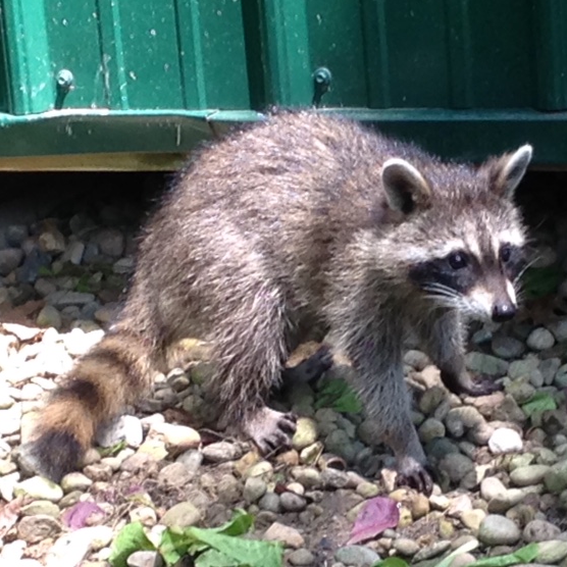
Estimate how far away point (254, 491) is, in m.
3.799
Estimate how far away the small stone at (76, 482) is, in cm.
390.4
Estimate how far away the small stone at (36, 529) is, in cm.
368.4
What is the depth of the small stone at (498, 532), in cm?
344.3
